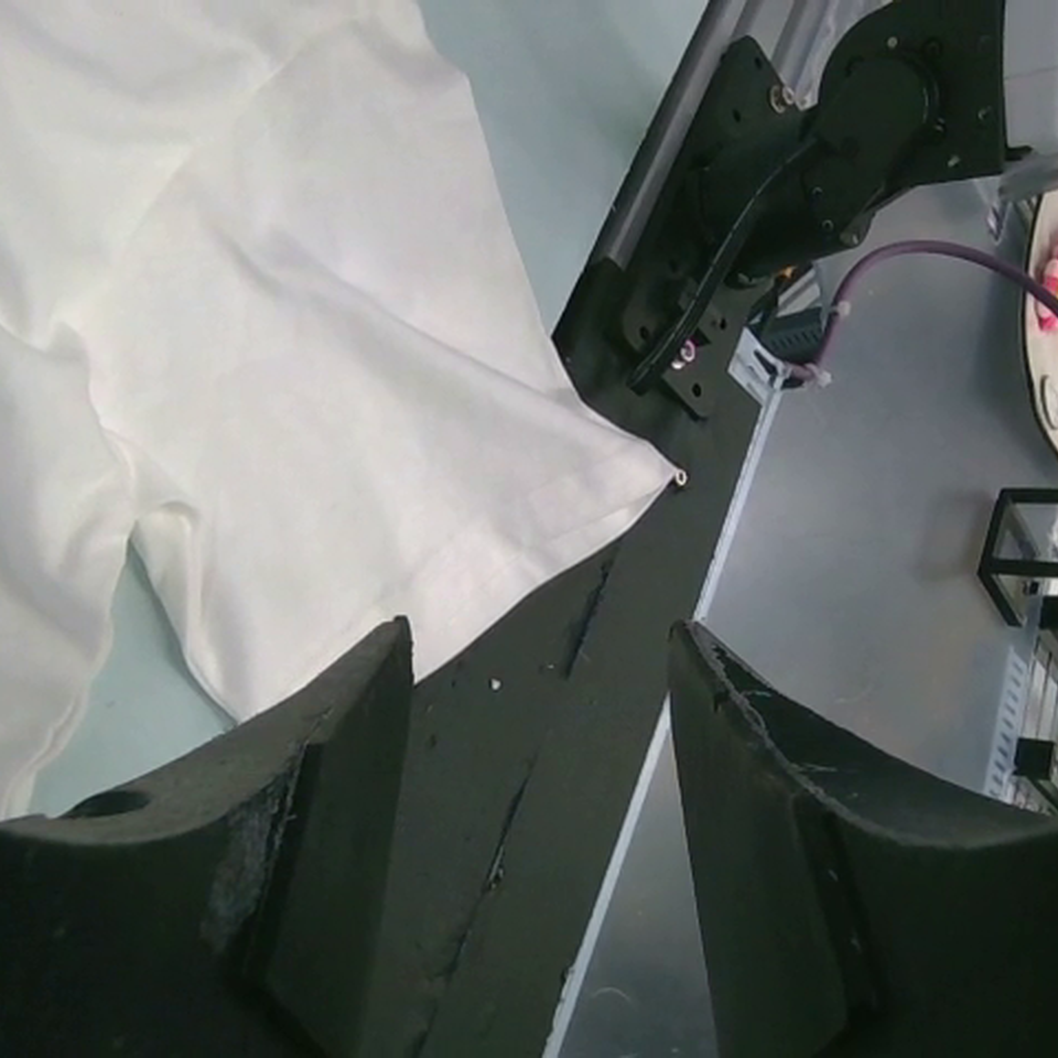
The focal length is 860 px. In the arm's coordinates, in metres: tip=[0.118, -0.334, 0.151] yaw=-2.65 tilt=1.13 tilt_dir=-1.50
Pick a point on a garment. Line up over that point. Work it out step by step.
Garment: pixel (179, 276)
Spot straight below the gripper: (232, 629)
Gap right in the picture ≈ -0.019 m
Gap up in the picture ≈ 0.102 m
Picture right, in the arm's axes = (cos(yaw), sin(yaw)) = (cos(-2.65), sin(-2.65)) = (-0.882, -0.472)
Picture up, in the arm's axes = (-sin(yaw), cos(yaw)) = (0.472, -0.882)
Move = gap right × picture right + gap up × picture up = -0.019 × (-0.882, -0.472) + 0.102 × (0.472, -0.882) = (0.065, -0.081) m
Goal = tip + move = (0.118, -0.334) + (0.065, -0.081) = (0.183, -0.415) m
Length of the move = √(0.065² + (-0.081)²) = 0.104 m
Already lined up (within 0.02 m)? 0.104 ≥ 0.02, so no
